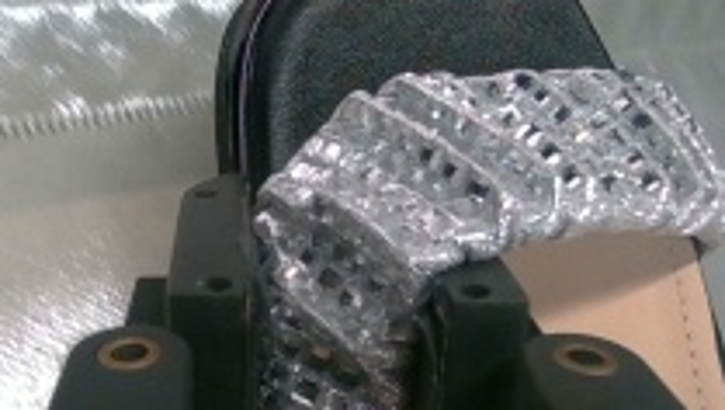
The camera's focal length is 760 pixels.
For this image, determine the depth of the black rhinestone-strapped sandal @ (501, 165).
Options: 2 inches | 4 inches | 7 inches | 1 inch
4 inches
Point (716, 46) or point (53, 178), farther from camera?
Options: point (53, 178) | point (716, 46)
point (716, 46)
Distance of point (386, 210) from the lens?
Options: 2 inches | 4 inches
4 inches
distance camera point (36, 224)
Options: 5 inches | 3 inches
5 inches
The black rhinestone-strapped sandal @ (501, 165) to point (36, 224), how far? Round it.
3 inches.
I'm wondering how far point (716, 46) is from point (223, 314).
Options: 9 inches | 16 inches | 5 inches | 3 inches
9 inches
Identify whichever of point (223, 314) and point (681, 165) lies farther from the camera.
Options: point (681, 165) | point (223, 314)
point (681, 165)
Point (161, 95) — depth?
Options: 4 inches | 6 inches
6 inches
